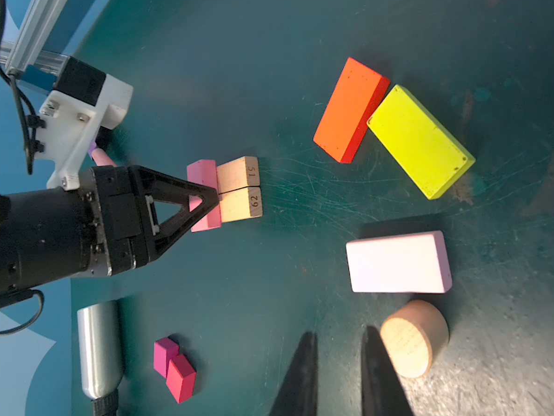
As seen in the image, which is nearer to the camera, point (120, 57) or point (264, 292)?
point (264, 292)

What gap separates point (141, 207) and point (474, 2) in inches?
9.34

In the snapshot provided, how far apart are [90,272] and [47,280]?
0.021 metres

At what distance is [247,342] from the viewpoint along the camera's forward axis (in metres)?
0.311

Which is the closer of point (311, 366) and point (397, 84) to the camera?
point (311, 366)

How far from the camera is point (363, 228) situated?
0.690 ft

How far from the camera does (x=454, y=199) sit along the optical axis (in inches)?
6.44

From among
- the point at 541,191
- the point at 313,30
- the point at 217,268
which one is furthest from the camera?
the point at 217,268

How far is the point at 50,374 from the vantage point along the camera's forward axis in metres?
0.751

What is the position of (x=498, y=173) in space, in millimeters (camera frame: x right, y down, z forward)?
(116, -16, 145)

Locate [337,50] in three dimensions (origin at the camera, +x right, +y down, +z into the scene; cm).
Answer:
(4.5, -10.9, 21.7)

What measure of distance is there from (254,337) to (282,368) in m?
0.039

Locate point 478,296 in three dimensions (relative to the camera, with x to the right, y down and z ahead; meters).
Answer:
(0.109, 0.045, 0.158)

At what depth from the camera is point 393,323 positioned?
0.546ft

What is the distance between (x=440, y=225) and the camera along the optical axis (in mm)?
171

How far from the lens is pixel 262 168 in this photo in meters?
0.286

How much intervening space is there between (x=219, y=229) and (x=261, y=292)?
0.263 feet

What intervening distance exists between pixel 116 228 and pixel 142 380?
1.136 feet

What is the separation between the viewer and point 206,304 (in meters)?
0.362

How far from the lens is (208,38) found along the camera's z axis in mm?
345

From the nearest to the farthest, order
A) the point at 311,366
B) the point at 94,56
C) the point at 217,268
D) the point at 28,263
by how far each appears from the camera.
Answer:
the point at 311,366
the point at 28,263
the point at 217,268
the point at 94,56

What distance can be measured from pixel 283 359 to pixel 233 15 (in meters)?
0.301

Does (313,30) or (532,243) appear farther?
(313,30)
